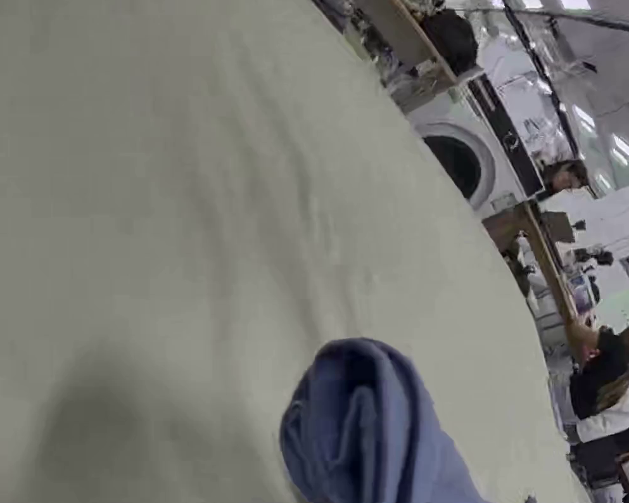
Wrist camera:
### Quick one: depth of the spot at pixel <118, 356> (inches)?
5.1 inches.

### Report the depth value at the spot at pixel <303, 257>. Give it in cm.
25.3 centimetres.

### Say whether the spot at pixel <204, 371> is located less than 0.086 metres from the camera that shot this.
No.

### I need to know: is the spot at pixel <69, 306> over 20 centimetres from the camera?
No.

